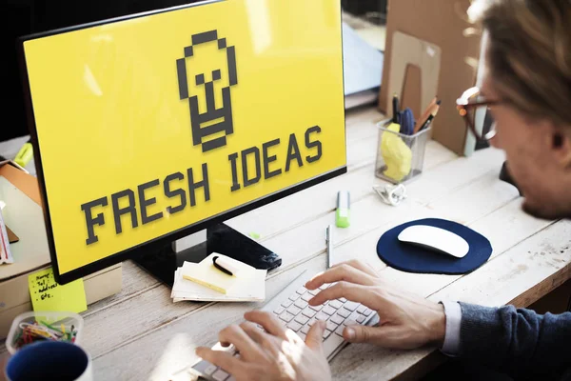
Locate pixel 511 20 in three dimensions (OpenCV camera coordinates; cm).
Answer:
(27, -21, 79)

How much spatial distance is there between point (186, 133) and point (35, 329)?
0.37 metres

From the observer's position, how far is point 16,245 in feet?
3.46

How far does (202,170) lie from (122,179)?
0.15 metres

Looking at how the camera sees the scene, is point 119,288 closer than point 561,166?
No

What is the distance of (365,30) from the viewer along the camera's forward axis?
2100 millimetres

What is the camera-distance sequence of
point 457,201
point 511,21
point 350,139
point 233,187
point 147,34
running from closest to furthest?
point 511,21 → point 147,34 → point 233,187 → point 457,201 → point 350,139

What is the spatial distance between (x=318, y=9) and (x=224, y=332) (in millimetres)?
603

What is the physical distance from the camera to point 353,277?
1.06 m

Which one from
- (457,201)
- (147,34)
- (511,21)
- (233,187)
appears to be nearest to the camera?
(511,21)

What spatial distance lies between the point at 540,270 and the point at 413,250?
23cm

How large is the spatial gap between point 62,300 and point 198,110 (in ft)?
1.23

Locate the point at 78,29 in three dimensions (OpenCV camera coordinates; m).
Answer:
(-0.28, -0.22, 0.90)

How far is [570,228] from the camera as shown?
52.0 inches

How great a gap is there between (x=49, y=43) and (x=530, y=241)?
3.10ft

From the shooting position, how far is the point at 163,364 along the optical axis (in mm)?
970

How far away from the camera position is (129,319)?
1062 millimetres

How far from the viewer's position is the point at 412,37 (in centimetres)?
164

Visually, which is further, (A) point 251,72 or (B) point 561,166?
(A) point 251,72

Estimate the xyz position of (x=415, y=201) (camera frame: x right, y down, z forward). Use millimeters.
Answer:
(281, 24, 1411)

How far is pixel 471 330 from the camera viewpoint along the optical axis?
39.8 inches

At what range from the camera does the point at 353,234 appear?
1.29 m

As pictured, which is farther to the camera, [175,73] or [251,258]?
[251,258]
